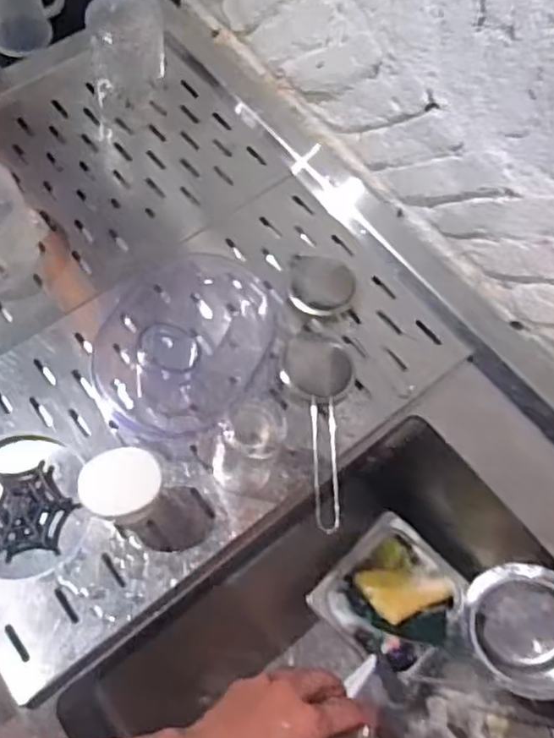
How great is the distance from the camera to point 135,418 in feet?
2.28

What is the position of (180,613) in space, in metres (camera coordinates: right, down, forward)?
(-0.137, 0.337, 0.910)

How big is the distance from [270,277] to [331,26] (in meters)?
0.32

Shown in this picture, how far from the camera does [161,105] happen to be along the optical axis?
852 mm

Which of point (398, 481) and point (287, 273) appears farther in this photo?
point (398, 481)

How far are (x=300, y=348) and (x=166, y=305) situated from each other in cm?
16.6

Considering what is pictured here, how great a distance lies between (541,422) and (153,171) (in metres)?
0.55

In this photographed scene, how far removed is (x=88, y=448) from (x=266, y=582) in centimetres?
38.9

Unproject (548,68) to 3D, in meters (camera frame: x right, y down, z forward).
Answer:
(0.246, -0.278, 0.634)

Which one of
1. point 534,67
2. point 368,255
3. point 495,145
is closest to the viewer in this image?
point 534,67

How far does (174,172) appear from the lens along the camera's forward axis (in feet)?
2.72

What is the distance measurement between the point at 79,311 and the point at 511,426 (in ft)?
1.66

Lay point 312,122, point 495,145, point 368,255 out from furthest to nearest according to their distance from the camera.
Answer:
1. point 312,122
2. point 368,255
3. point 495,145

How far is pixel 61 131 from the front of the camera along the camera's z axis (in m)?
0.83

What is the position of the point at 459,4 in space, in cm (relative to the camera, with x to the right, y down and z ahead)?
(17.6, -35.9, 65.9)

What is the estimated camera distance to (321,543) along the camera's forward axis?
3.147ft

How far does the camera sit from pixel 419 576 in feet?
2.97

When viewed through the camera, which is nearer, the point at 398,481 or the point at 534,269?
the point at 534,269

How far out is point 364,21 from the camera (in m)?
0.76

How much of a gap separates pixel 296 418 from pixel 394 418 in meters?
0.12

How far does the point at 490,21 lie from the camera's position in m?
0.65

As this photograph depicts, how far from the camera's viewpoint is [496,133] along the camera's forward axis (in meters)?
0.72

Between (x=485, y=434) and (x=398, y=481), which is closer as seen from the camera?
(x=485, y=434)
